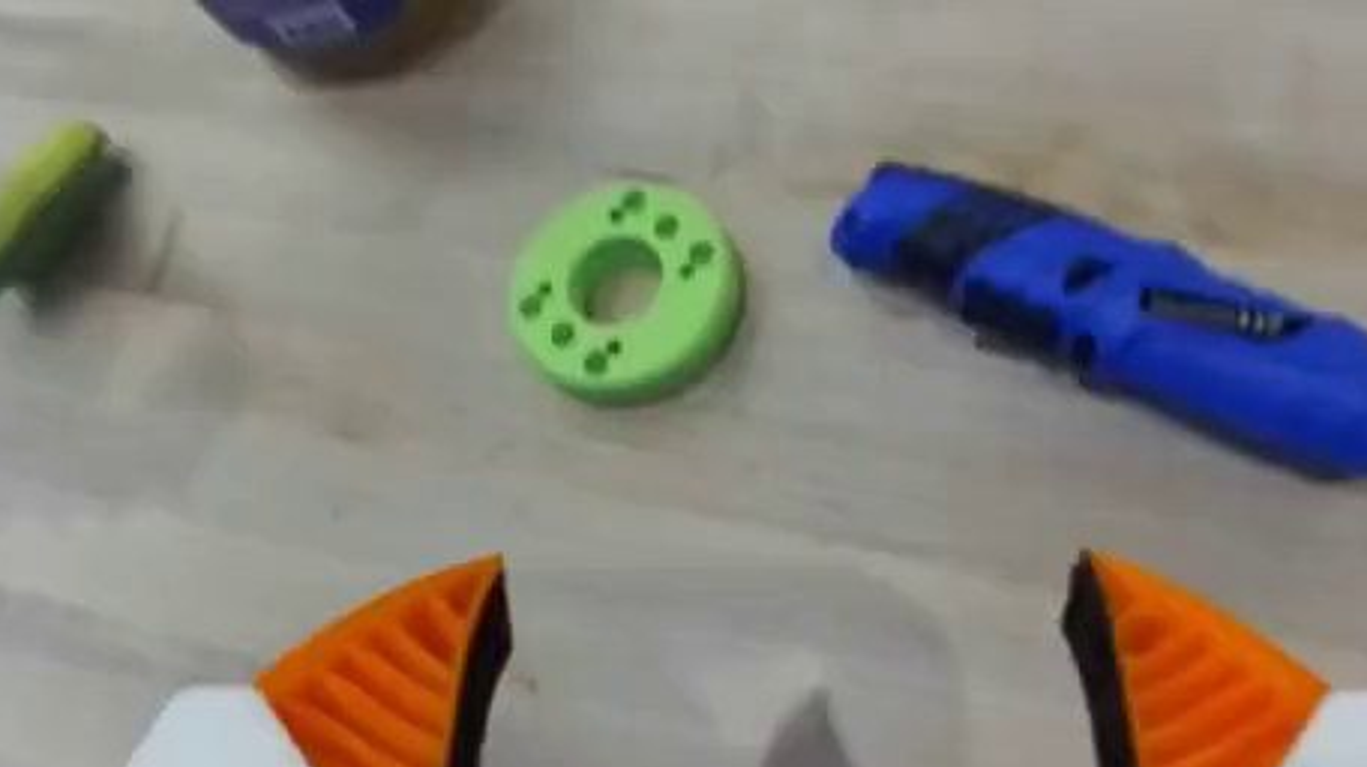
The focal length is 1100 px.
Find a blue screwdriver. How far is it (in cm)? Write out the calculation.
Pixel: (1098, 298)
Edge pixels: (1152, 404), (1206, 267)
Size in the image = √((1206 − 1152)² + (404 − 267)²) = 147 px
Actual size ≈ 4.6 cm
Depth = focal length × actual size ÷ size in the image = 1100 × 4.6 ÷ 147 = 34.4 cm
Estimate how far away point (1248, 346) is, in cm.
33.7
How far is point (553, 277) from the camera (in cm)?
42.2
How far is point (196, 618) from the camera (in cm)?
43.8
